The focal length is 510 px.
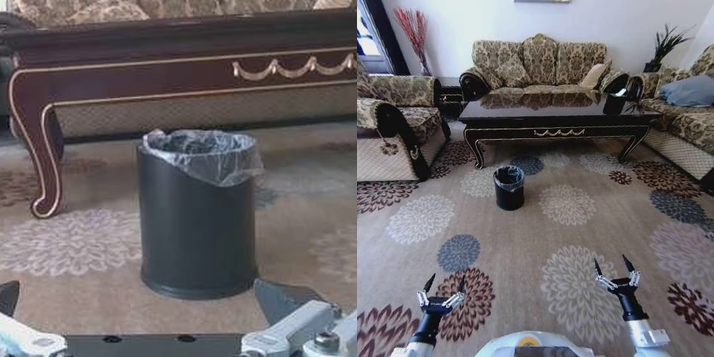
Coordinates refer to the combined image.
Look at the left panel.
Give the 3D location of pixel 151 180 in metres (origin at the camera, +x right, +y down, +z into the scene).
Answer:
(-0.048, 0.004, 0.904)

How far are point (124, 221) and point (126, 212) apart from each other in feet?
0.26

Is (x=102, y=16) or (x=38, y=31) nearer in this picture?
(x=38, y=31)

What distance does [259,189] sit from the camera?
160.1 cm

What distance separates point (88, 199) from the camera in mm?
1562

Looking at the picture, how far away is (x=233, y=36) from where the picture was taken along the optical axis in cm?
139.1

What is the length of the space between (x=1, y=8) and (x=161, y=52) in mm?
2191

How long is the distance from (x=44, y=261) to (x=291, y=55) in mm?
870

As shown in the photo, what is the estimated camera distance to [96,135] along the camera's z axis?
8.335 ft

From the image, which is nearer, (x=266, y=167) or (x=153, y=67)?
(x=153, y=67)

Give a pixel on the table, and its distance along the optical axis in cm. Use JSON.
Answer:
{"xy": [253, 65], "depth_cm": 142.9}

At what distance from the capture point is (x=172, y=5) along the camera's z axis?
10.051ft

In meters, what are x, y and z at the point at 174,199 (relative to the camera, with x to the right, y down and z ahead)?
(-0.010, 0.037, 0.887)

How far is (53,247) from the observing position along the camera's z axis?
117.5 centimetres

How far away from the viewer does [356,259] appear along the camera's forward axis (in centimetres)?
107.2

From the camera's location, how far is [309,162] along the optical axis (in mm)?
1937

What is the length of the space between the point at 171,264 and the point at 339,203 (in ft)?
2.22

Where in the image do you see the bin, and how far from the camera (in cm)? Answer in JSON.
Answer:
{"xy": [197, 220], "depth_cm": 87.9}
